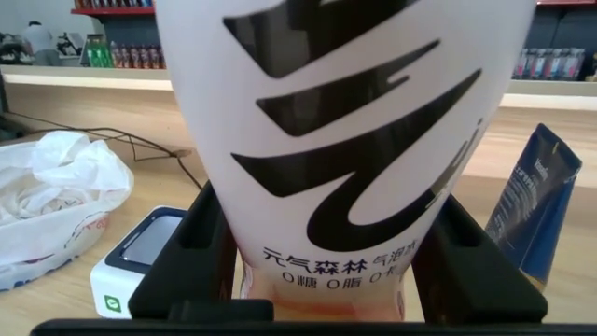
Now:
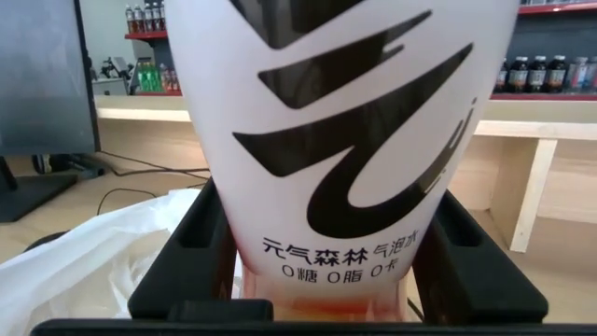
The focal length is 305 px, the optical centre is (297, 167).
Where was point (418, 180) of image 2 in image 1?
on the gripper
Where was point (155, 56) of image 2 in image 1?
[106, 33]
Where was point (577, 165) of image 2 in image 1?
hidden
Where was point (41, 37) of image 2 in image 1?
out of view
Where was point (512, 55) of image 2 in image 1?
hidden
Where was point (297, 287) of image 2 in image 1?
moved
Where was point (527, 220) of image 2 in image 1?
hidden
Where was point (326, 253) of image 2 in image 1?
moved
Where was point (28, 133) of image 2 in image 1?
out of view
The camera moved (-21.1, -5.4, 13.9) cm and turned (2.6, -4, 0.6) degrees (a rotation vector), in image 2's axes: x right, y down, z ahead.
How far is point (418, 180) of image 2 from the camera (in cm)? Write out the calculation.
In image 1: it moves with the camera, so can't triangulate
Depth ≈ 6.3 cm
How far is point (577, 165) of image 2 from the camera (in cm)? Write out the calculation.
In image 1: hidden, so can't triangulate
Depth ≈ 38.7 cm
